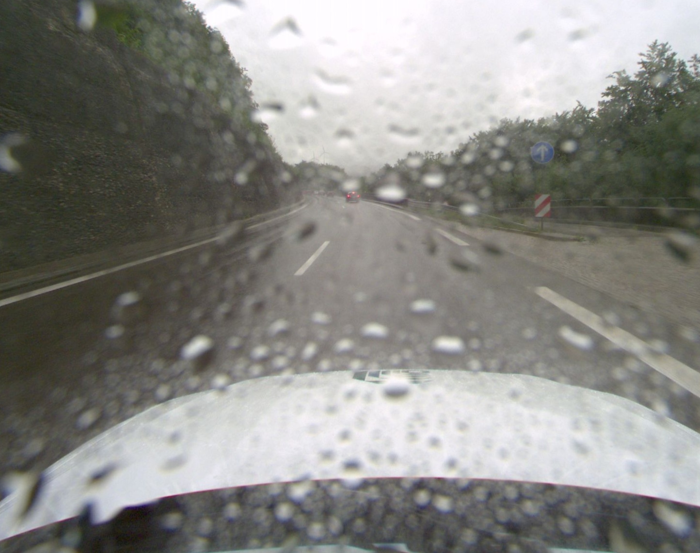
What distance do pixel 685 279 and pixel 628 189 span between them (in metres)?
24.1

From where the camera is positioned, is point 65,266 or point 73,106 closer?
point 65,266

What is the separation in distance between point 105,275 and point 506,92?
12780 millimetres

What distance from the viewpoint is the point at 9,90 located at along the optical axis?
10387mm

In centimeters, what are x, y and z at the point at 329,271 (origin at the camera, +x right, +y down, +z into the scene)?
(-35, -15, 927)

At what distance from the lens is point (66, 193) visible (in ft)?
38.1

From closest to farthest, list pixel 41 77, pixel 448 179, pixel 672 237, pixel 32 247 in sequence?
pixel 32 247 → pixel 41 77 → pixel 672 237 → pixel 448 179

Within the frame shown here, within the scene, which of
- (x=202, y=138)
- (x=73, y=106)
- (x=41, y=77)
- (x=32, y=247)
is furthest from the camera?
(x=202, y=138)

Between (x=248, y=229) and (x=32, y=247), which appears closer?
(x=32, y=247)

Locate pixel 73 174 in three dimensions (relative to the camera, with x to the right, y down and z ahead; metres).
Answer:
(-6.83, -2.59, 12.04)

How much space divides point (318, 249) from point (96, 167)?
6.47m

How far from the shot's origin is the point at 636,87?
34.2 metres

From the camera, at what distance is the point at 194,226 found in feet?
61.2

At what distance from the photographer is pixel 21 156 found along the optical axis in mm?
10294

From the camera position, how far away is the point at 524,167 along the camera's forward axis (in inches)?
601

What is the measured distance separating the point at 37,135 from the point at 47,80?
188cm

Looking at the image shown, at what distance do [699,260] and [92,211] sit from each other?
46.8ft

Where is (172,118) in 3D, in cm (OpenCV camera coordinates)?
(-733, -654, 1934)

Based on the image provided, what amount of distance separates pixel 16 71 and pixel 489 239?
545 inches

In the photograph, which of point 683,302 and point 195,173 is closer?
point 683,302

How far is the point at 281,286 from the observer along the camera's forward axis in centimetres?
793

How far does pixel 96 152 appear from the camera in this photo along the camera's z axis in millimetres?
13117

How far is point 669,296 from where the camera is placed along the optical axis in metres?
6.36
